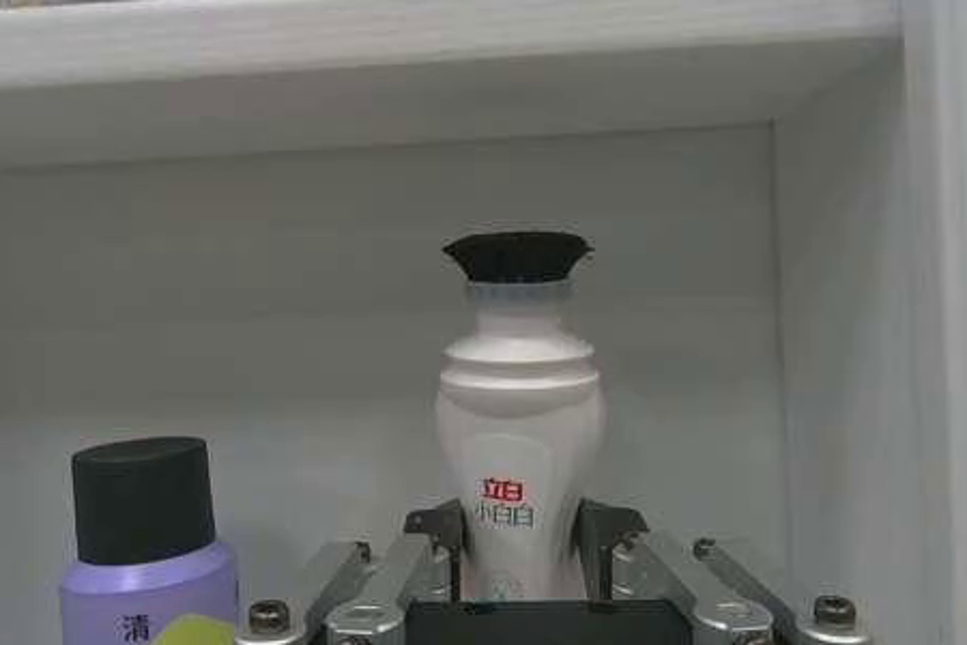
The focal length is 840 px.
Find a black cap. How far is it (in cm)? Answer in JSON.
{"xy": [142, 493], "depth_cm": 20.8}
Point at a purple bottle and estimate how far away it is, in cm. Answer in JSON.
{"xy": [147, 596], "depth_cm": 20.4}
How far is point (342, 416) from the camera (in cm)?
27.5
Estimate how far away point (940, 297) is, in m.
0.164
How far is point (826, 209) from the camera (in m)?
0.226
